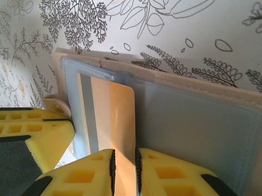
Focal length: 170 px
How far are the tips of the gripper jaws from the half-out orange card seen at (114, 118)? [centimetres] 2.2 cm.
